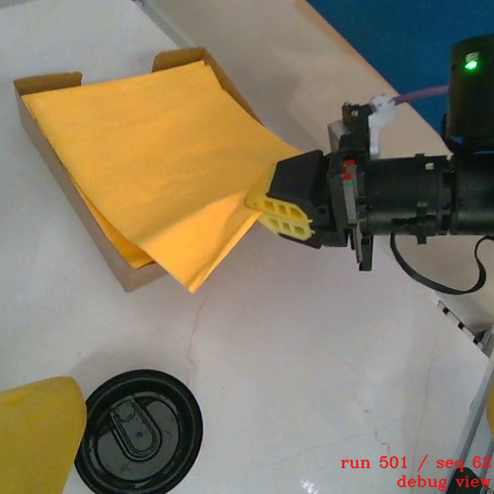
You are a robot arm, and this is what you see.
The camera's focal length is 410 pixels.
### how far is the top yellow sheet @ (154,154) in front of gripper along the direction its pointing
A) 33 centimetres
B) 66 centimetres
A)

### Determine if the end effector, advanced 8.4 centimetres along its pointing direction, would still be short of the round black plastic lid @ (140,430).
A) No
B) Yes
B)

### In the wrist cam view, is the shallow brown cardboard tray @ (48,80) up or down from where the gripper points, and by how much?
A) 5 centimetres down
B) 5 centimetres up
B)

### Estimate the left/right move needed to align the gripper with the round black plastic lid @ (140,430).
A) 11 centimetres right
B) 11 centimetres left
B)

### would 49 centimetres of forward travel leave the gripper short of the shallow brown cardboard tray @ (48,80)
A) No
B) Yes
A)

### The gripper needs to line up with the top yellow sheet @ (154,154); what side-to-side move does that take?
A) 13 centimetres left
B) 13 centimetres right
A)

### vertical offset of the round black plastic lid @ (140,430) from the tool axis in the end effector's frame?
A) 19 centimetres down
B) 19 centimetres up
A)

